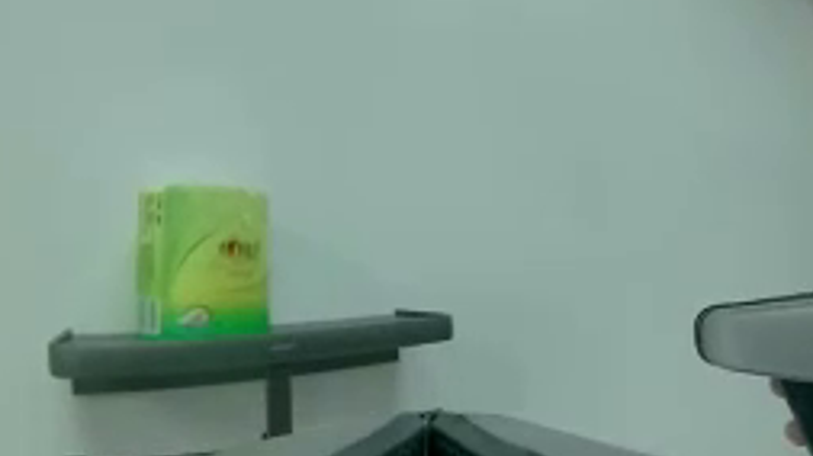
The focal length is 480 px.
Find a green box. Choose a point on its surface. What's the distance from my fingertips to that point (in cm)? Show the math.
Where the fingertips would meet: pixel (455, 401), depth ≈ 11.0 cm
Green box: pixel (204, 274), depth ≈ 28.8 cm
Ahead = object depth − fingertip depth = 28.8 − 11.0 = 17.8 cm
Right of the fingertips ≈ -14.6 cm
Down from the fingertips ≈ 0.7 cm
Total distance = √(ahead² + right² + down²) = √(17.8² + (-14.6)² + 0.7²) = 23.0 cm
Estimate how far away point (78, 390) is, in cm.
29.8
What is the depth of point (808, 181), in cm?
123.9
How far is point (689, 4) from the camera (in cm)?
95.2
